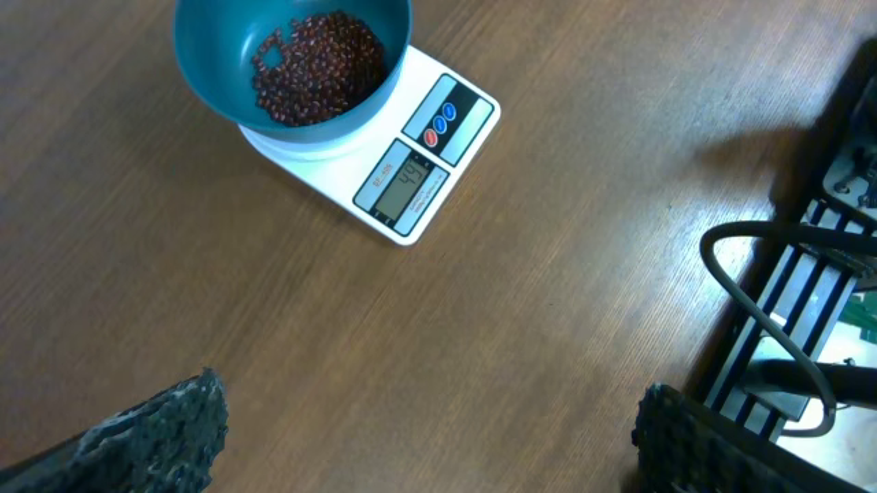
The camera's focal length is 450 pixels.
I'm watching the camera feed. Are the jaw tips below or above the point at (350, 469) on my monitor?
above
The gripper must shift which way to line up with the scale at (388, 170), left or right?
left
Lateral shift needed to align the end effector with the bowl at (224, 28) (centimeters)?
17.1 centimeters to the left
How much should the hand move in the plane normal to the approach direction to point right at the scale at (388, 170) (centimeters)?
4.3 centimeters to the left and 3.5 centimeters down
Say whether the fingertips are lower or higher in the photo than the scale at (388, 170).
lower
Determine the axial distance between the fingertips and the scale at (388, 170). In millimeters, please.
296 millimeters
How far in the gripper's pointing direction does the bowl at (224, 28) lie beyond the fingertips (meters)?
0.319 meters
